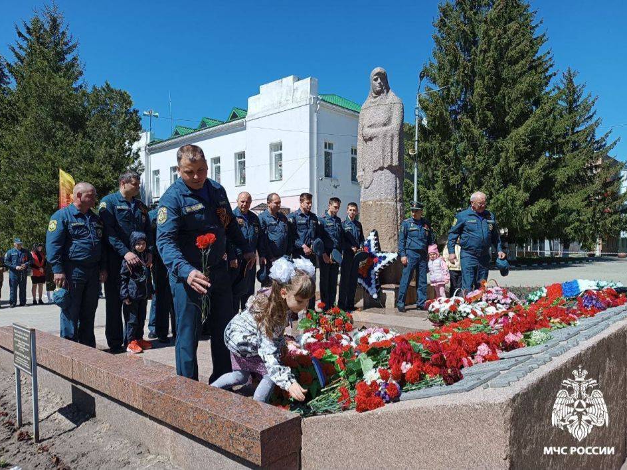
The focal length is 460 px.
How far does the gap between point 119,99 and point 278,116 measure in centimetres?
713

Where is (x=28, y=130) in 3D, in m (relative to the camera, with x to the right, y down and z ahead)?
(-11.61, -4.27, 18.79)

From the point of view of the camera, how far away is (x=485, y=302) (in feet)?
15.0

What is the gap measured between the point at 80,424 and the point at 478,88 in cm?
2117

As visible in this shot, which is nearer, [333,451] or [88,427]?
[333,451]

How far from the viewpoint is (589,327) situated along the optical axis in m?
3.35

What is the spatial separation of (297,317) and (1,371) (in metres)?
3.30

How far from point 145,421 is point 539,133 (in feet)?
70.0

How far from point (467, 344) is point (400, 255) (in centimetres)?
403

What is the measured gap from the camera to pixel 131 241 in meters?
4.63

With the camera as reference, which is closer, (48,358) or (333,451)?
(333,451)

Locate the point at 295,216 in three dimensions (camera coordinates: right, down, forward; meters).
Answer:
(-0.26, -0.28, 6.82)

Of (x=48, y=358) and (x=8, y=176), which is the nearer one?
(x=48, y=358)

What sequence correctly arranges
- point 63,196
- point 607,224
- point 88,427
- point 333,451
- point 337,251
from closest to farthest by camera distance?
point 333,451, point 88,427, point 337,251, point 63,196, point 607,224

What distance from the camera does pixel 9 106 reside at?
22.5 meters

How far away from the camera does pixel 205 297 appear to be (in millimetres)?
3137

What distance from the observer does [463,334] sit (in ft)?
11.1

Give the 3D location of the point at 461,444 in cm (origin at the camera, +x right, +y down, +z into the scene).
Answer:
(61, 86, 189)

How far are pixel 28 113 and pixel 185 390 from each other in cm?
2073

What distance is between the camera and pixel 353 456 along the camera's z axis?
87.1 inches

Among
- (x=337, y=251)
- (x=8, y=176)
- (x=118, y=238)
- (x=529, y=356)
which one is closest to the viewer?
(x=529, y=356)

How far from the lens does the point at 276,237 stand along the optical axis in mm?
6401

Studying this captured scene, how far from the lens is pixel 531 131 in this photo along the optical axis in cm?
2025
